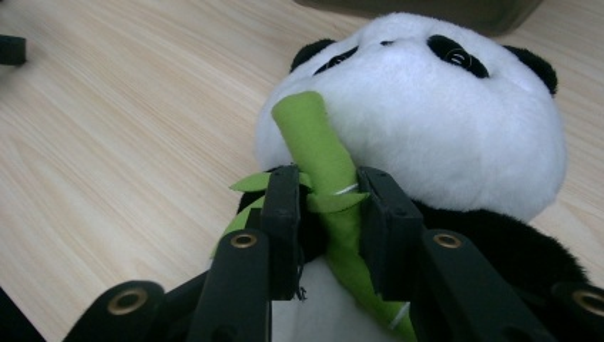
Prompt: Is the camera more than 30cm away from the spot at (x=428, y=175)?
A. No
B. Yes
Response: A. No

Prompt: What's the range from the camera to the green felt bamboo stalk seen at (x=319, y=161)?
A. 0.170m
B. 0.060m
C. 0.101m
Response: C. 0.101m

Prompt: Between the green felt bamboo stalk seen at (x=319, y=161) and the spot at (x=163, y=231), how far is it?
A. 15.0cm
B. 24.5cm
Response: A. 15.0cm

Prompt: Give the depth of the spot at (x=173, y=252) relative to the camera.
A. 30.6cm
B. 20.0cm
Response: B. 20.0cm

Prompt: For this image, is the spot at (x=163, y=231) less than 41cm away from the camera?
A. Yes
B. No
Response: A. Yes

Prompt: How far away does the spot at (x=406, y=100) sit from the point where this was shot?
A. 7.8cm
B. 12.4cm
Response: B. 12.4cm

